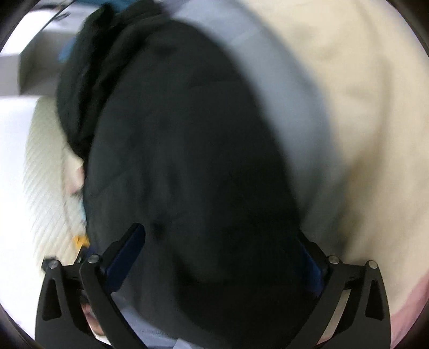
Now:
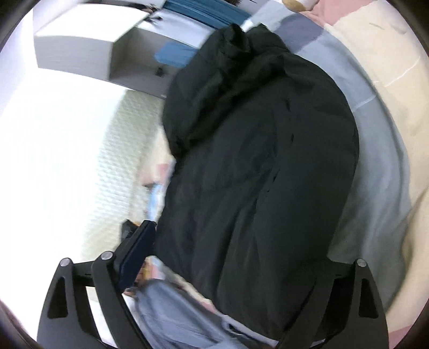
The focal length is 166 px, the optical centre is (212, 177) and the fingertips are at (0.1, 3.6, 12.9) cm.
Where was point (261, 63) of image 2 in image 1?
[123, 37]
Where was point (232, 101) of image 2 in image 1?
[103, 87]
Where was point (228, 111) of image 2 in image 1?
[105, 98]
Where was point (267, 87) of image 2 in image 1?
[133, 60]
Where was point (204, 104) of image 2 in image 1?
[81, 98]
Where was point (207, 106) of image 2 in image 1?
[84, 100]
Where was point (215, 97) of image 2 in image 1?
[87, 87]
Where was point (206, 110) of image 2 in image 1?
[85, 104]
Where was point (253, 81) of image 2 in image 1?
[118, 58]
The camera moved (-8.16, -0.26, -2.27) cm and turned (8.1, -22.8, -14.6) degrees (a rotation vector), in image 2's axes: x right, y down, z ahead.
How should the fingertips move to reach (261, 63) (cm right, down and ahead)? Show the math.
In image 1: (123, 37)
Lens distortion: too large to triangulate
Depth ≈ 22.3 cm
Right of the camera ≈ 8.3 cm
Down from the camera ≈ -19.3 cm
Offset = (right, down, depth) − fingertips = (8.3, -19.3, 22.3) − (0.1, 3.6, 12.9) = (8.2, -22.9, 9.4) cm
Would closing now pinch that exact spot? no
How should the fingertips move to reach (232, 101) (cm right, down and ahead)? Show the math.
In image 1: (103, 87)
Lens distortion: too large to triangulate
Depth ≈ 28.9 cm
Right of the camera ≈ 3.8 cm
Down from the camera ≈ -14.4 cm
Offset = (right, down, depth) − fingertips = (3.8, -14.4, 28.9) − (0.1, 3.6, 12.9) = (3.7, -18.0, 16.0) cm
Would closing now pinch that exact spot? no
